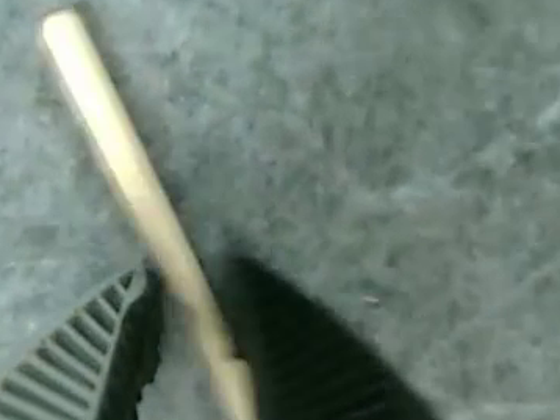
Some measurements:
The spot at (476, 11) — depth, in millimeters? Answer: Close to 112 mm.
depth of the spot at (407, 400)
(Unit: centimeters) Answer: About 9 cm from the camera.
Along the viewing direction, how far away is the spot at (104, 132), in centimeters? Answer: Somewhere near 10 cm.
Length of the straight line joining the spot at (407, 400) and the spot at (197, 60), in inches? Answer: Around 2 in, point to point.
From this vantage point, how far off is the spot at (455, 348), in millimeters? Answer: I'd say 131 mm.
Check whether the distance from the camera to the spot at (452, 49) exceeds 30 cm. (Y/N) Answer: N.
